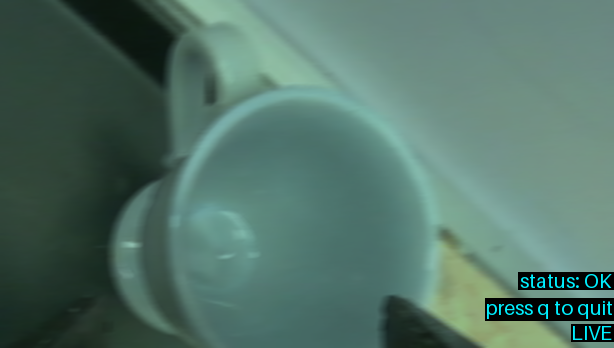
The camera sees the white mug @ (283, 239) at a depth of 8.8in.
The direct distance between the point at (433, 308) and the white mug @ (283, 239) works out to 5.0in.
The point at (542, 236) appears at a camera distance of 13.9in.
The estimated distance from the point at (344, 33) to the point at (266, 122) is 4.8in.
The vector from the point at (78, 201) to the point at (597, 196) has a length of 9.0in.
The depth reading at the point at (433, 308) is 12.6in.
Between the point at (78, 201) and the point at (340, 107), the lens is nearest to the point at (340, 107).
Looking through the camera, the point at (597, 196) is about 11.9in away.
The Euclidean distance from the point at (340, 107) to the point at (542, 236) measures 8.3in.
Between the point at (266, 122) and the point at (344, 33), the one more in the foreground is the point at (266, 122).
